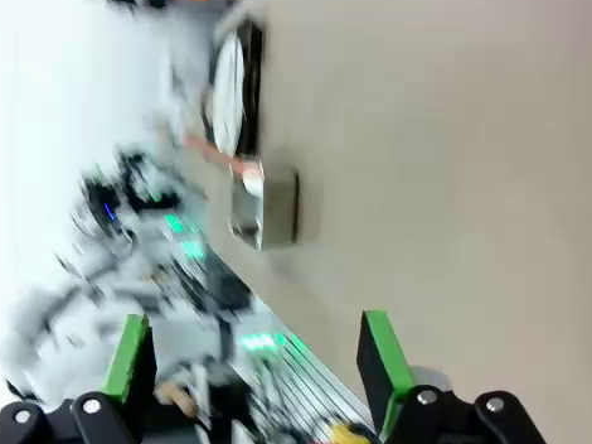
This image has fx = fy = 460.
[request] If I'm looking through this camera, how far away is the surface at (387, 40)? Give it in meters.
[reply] About 0.429 meters.
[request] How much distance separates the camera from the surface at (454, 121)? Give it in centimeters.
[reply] About 34.6 centimeters.
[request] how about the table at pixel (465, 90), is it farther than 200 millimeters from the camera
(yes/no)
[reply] Yes.
